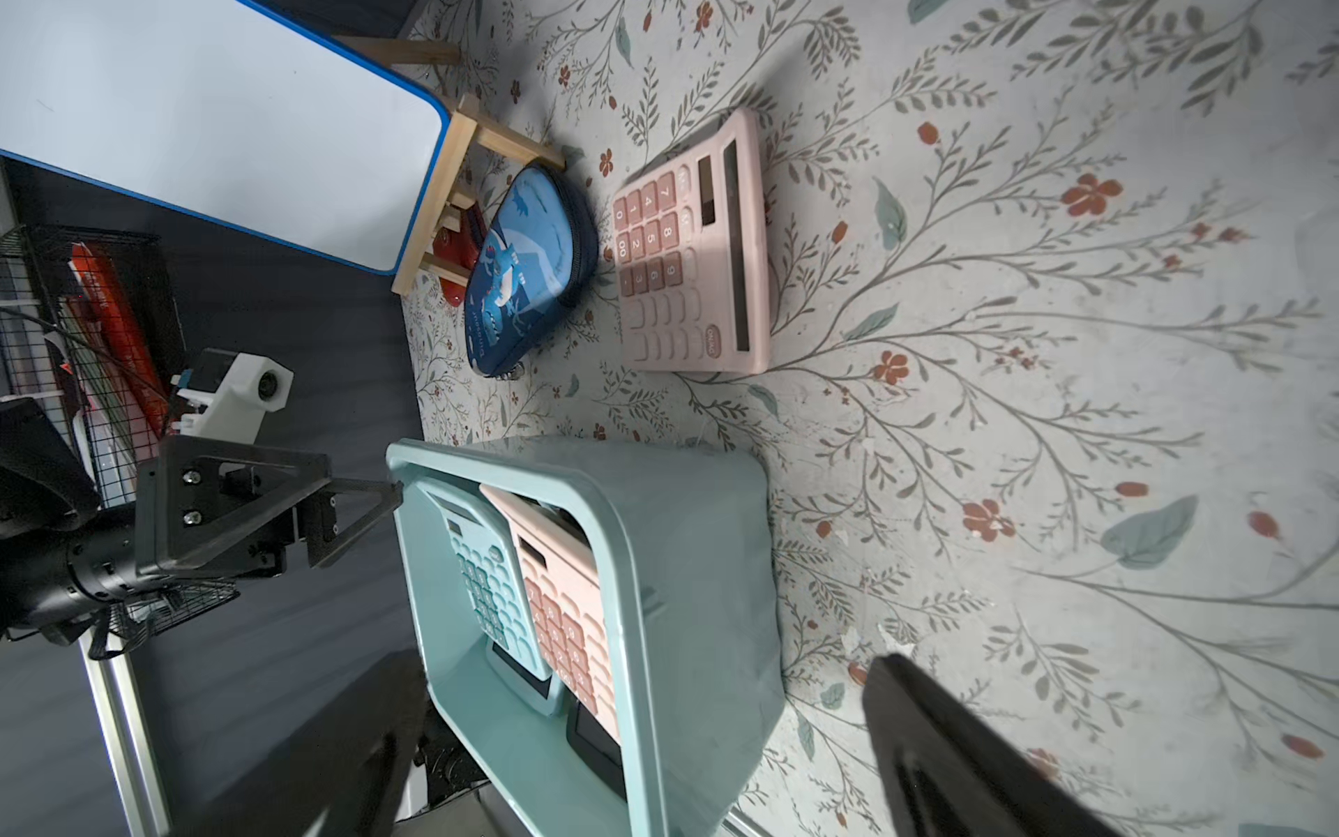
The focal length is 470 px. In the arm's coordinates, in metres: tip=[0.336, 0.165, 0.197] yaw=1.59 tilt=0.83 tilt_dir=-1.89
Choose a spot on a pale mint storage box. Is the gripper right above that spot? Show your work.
Pale mint storage box: pixel (667, 510)
Where the gripper would land: (939, 460)
Gap right in the image ≈ -0.079 m
Gap up in the image ≈ -0.017 m
Image right, in the arm's axes = (cos(yaw), sin(yaw)) = (cos(1.59), sin(1.59)) = (-0.019, 1.000)
Image up, in the arm's axes = (-sin(yaw), cos(yaw)) = (-1.000, -0.019)
Move = gap right * image right + gap up * image up = -0.079 * (-0.019, 1.000) + (-0.017) * (-1.000, -0.019) = (0.019, -0.079) m
Goal = tip + move = (0.336, 0.165) + (0.019, -0.079) = (0.355, 0.086) m
Distance to move = sqrt(0.019^2 + (-0.079)^2) = 0.081 m
Lined up (within 0.02 m)? 0.081 >= 0.02, so no
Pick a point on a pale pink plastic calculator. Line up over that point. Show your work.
Pale pink plastic calculator: pixel (560, 577)
Where the gripper would land: (939, 460)
Gap right in the image ≈ -0.143 m
Gap up in the image ≈ -0.070 m
Image right, in the arm's axes = (cos(yaw), sin(yaw)) = (cos(1.59), sin(1.59)) = (-0.019, 1.000)
Image up, in the arm's axes = (-sin(yaw), cos(yaw)) = (-1.000, -0.019)
Move = gap right * image right + gap up * image up = -0.143 * (-0.019, 1.000) + (-0.070) * (-1.000, -0.019) = (0.073, -0.142) m
Goal = tip + move = (0.336, 0.165) + (0.073, -0.142) = (0.409, 0.023) m
Distance to move = sqrt(0.073^2 + (-0.142)^2) = 0.160 m
Lined up before moving (within 0.02 m)? 0.160 >= 0.02, so no
